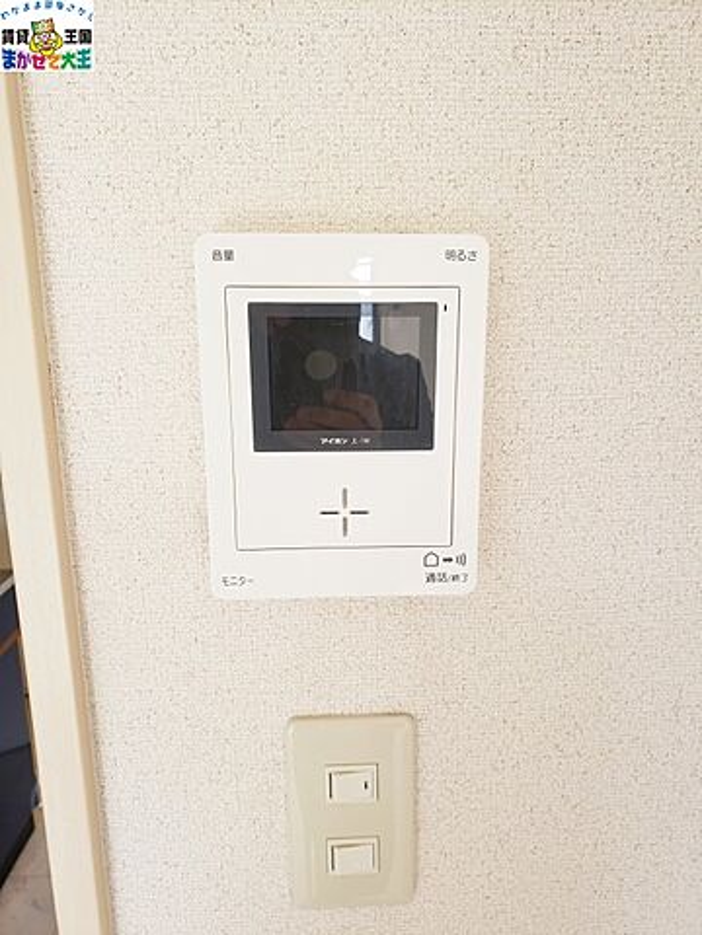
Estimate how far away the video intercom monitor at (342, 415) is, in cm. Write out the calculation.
Edge pixels: (342, 233), (342, 597)
Physical size ≈ 17.1 cm
Size in the image = 597 - 233 = 364 px
Focal length ≈ 700 px
Depth = focal length * physical size / size in the image = 700 * 17.1 / 364 = 32.9 cm
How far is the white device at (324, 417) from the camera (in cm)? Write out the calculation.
Edge pixels: (338, 231), (336, 597)
Physical size ≈ 17.2 cm
Size in the image = sqrt((338 - 336)^2 + (597 - 231)^2) = 366 px
Depth = focal length * physical size / size in the image = 700 * 17.2 / 366 = 32.9 cm
